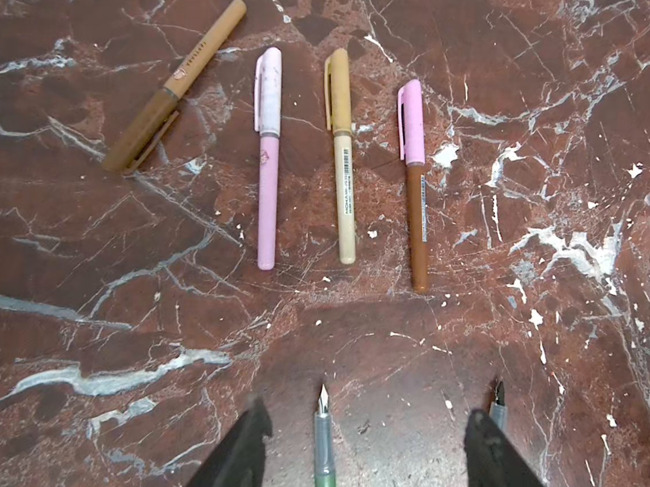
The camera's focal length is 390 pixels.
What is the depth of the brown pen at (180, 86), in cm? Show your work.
Physical size: about 13.5 cm
Endpoints: (113, 171), (245, 7)
Apparent size = sqrt((245 - 113)^2 + (171 - 7)^2) = 211 px
Depth = focal length * physical size / apparent size = 390 * 13.5 / 211 = 25.0 cm
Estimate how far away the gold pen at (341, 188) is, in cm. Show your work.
Physical size: about 13.8 cm
Endpoints: (335, 51), (345, 263)
Apparent size = sqrt((345 - 335)^2 + (263 - 51)^2) = 212 px
Depth = focal length * physical size / apparent size = 390 * 13.8 / 212 = 25.4 cm
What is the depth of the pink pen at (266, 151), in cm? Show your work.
Physical size: about 13.8 cm
Endpoints: (264, 270), (268, 49)
Apparent size = sqrt((268 - 264)^2 + (270 - 49)^2) = 221 px
Depth = focal length * physical size / apparent size = 390 * 13.8 / 221 = 24.4 cm
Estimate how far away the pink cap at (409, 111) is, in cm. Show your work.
Physical size: about 5.6 cm
Endpoints: (408, 82), (413, 163)
Apparent size = sqrt((413 - 408)^2 + (163 - 82)^2) = 81 px
Depth = focal length * physical size / apparent size = 390 * 5.6 / 81 = 27.0 cm
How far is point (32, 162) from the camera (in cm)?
23.5
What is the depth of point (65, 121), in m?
0.24
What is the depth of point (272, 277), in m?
0.24
